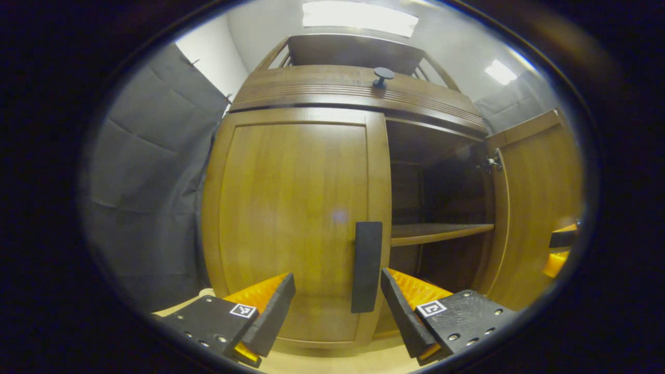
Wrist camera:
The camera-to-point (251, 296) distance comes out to 8 cm.
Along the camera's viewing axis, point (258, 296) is 8 cm out.
